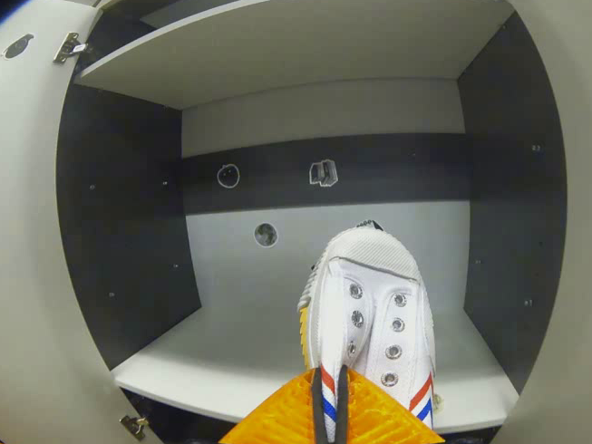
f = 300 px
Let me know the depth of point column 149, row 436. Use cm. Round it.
29 centimetres

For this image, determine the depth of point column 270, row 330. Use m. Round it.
0.42 metres

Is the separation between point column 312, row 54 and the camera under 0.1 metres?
No

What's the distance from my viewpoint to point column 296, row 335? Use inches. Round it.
16 inches

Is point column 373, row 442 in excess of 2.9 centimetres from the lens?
Yes

